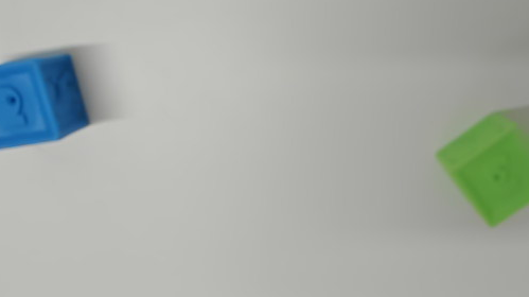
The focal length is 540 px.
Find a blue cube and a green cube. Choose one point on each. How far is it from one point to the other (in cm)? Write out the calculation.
Blue cube: pixel (35, 101), depth ≈ 35.0 cm
Green cube: pixel (495, 167), depth ≈ 37.0 cm
Difference across the image ≈ 30.7 cm
Depth difference = 37.0 − 35.0 = 2.0 cm
Total distance = √(difference across the image² + depth difference²) = √(30.7² + 2.0²) = 30.8 cm
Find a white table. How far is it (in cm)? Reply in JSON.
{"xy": [289, 227], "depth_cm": 43.3}
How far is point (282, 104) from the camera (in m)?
0.402
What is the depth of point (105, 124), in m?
0.404
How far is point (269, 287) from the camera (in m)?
0.450
